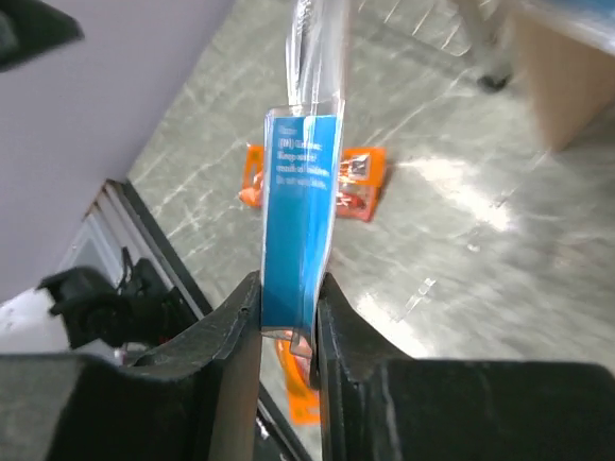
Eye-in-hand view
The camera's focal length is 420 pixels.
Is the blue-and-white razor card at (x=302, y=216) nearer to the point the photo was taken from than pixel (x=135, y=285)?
yes

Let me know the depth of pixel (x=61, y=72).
57 centimetres

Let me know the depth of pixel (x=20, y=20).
25 centimetres

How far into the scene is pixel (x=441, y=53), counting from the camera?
42 centimetres

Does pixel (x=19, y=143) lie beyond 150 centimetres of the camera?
no

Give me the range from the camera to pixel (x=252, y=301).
11 centimetres

